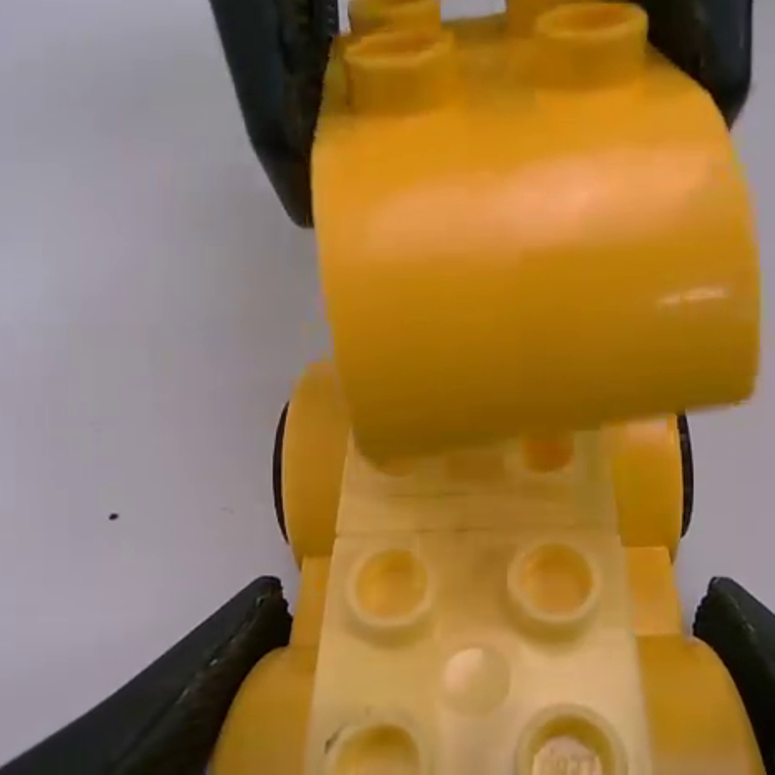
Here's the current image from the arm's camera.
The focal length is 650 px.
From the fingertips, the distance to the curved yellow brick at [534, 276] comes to 0.061 meters.
